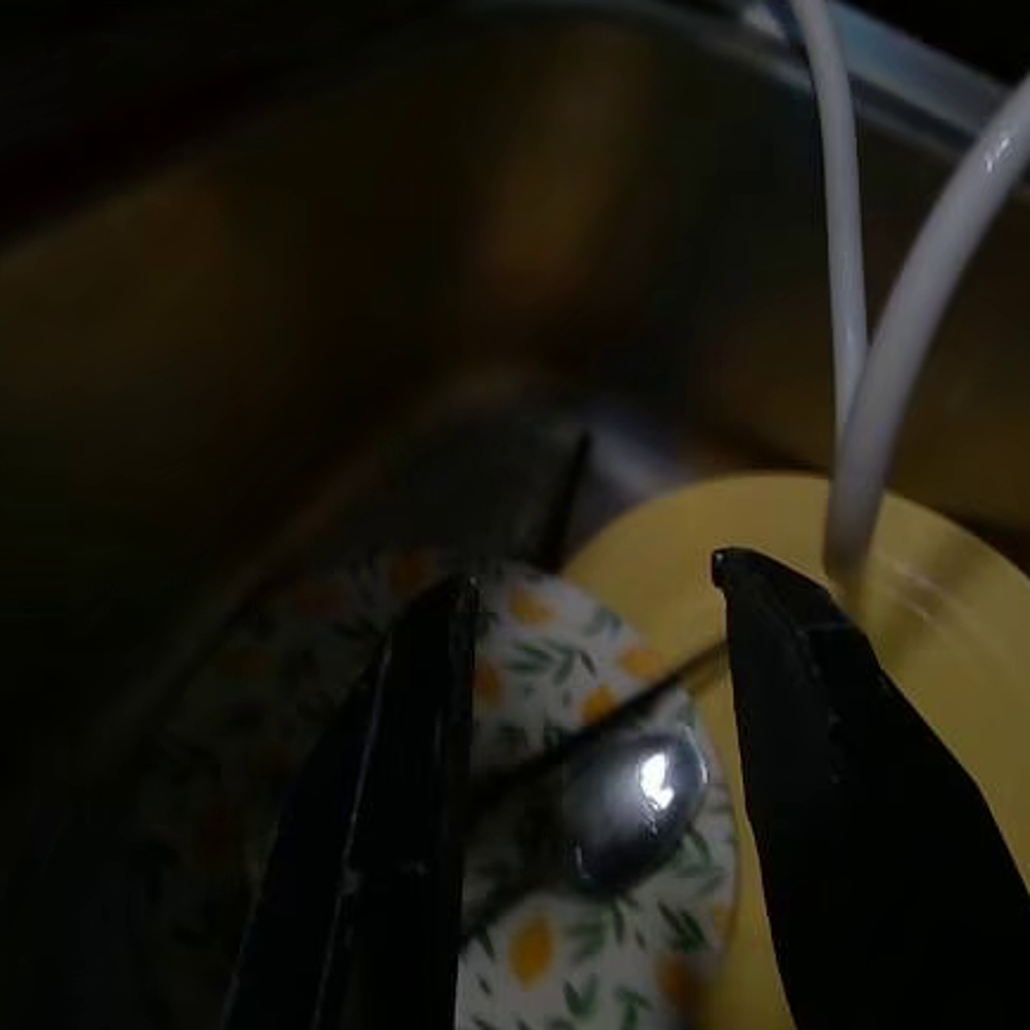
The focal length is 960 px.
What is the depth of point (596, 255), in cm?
34.2
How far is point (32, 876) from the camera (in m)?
0.249
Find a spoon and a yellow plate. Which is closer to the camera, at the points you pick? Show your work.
Spoon: pixel (632, 793), depth ≈ 29.3 cm
Yellow plate: pixel (1002, 675), depth ≈ 32.4 cm
Depths: 29.3 < 32.4
Closer to the camera: spoon
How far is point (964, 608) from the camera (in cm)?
34.1
